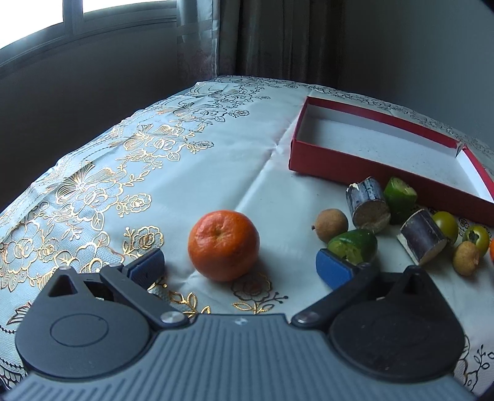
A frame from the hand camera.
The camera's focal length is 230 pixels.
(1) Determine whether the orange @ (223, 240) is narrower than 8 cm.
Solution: yes
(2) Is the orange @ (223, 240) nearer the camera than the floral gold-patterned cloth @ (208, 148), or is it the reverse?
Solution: Pretty sure it's the orange.
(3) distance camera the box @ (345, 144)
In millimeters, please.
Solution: About 281 mm from the camera.
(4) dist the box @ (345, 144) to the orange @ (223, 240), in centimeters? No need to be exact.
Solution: About 23 cm apart.
